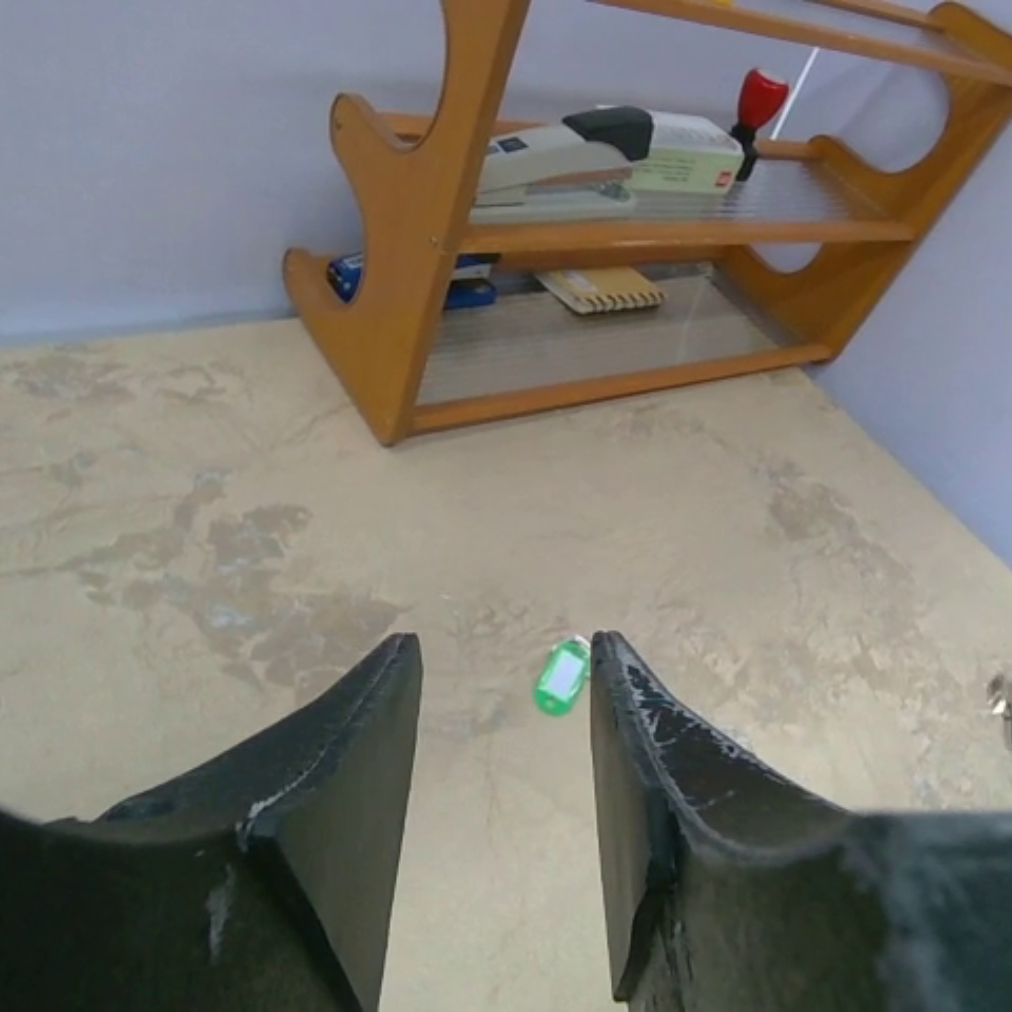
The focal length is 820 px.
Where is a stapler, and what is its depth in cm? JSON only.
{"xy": [555, 169], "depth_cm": 48.8}
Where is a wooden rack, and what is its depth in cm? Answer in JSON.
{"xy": [410, 167], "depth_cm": 44.3}
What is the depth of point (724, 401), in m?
0.71
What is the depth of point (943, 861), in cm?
3.4
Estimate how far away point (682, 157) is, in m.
0.58
